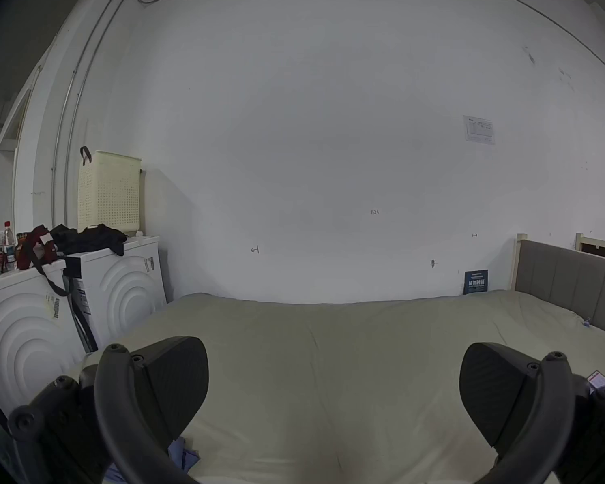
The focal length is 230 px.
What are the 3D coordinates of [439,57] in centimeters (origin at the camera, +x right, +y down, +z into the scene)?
(78.1, -112.7, 90.9)

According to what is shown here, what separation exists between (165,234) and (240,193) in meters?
0.590

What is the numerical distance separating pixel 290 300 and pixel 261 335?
420mm

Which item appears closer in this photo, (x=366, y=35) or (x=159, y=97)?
(x=366, y=35)

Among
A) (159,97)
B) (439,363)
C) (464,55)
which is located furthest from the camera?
(159,97)

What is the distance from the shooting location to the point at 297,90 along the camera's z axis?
1.075 meters

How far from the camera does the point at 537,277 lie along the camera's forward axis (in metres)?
0.756

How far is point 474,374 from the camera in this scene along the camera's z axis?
0.199 feet

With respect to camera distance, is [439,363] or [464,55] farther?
[464,55]

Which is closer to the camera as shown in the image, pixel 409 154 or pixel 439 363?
pixel 439 363

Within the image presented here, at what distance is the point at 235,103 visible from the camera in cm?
113.2

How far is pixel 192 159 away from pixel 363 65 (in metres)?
1.117

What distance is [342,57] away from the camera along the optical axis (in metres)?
1.008

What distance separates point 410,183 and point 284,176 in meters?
0.654

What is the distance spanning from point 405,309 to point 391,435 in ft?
2.255

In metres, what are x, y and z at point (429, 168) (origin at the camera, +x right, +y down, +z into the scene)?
(0.659, -0.390, 1.037)

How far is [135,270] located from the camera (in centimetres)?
98.9

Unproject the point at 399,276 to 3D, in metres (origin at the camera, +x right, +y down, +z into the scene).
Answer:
(0.510, 0.188, 1.134)

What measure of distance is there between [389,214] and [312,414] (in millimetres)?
958

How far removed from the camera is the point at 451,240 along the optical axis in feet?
3.509

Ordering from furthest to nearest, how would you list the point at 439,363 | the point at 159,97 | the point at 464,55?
the point at 159,97
the point at 464,55
the point at 439,363

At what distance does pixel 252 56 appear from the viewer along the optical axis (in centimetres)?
107.4

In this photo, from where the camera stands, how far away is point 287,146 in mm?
1129
